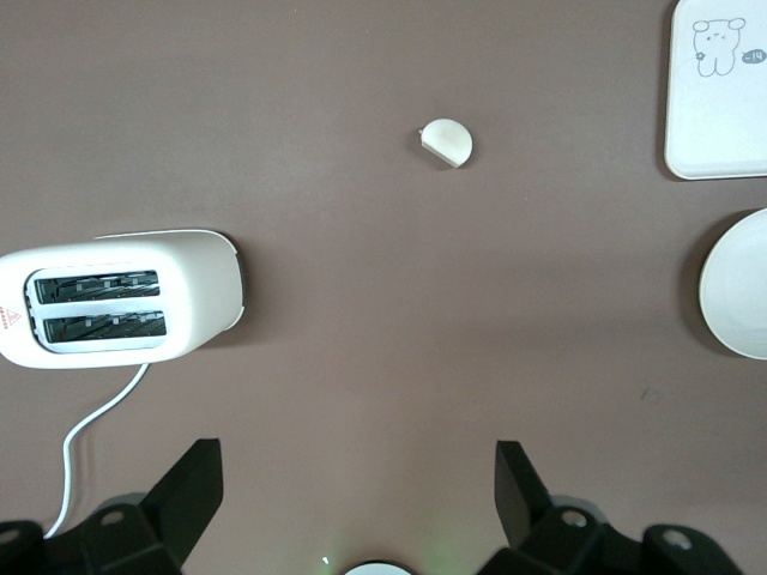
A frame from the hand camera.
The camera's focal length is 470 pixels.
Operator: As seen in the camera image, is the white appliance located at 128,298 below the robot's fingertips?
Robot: No.
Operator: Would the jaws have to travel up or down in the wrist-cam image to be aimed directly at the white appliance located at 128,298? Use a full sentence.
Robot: To face the white appliance located at 128,298 head-on, the arm should shift in its camera frame up.
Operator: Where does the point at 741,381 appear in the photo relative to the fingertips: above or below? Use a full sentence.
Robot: The point at 741,381 appears above the fingertips in the photo.
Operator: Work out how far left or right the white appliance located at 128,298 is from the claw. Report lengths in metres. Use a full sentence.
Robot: The horizontal offset in the image from the tool tip to the white appliance located at 128,298 is 0.254 m to the left.
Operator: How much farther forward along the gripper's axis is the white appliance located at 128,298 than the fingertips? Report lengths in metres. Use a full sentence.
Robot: The fingertips would draw level with the white appliance located at 128,298 after a forward move of 0.310 m.
